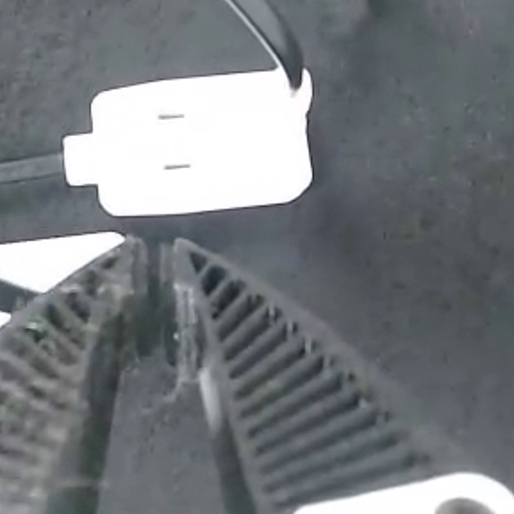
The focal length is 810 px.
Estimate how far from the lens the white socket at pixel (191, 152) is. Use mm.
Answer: 180 mm
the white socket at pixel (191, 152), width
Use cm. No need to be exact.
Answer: 3 cm
